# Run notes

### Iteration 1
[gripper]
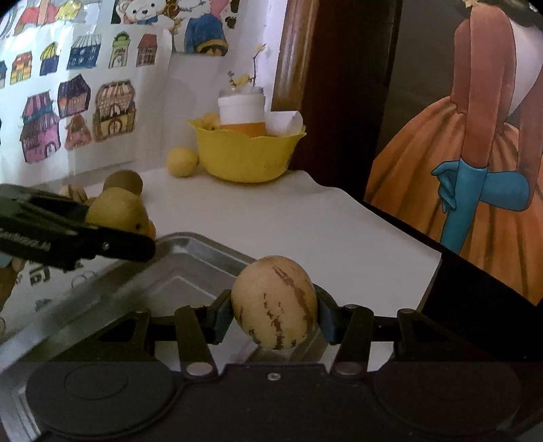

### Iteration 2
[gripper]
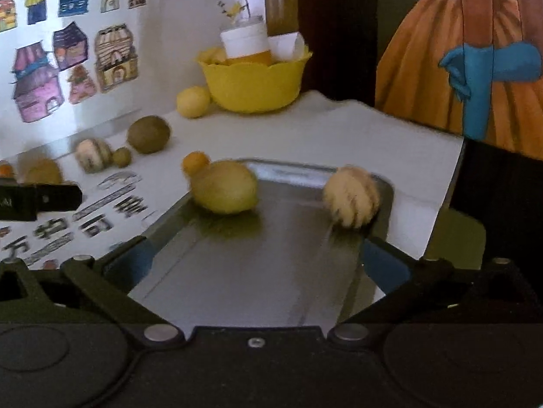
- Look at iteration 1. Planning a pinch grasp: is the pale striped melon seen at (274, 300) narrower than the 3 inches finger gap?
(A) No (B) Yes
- B
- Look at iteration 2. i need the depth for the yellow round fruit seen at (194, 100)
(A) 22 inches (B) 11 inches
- A
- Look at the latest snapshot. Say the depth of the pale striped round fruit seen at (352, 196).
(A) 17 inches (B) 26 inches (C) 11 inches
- C
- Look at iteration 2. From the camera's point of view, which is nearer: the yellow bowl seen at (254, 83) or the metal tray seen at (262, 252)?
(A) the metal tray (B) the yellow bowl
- A
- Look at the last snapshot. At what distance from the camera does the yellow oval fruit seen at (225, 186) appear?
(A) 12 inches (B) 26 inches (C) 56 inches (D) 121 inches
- A
